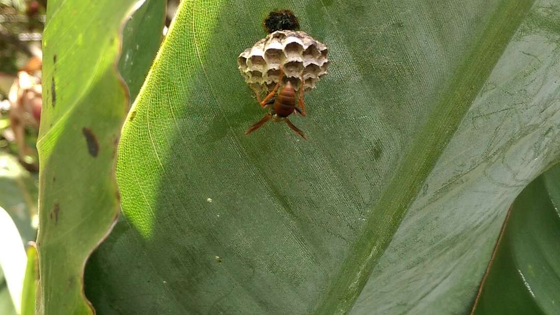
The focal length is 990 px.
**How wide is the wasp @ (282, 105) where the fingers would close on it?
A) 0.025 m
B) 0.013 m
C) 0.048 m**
A)

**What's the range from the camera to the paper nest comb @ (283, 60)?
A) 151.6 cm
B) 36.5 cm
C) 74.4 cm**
B)

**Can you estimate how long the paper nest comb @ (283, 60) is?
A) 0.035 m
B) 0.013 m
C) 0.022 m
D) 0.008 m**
A)

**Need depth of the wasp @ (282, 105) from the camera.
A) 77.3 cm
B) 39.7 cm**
B)

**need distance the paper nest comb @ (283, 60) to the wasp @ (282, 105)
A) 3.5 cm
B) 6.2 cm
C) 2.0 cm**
A)

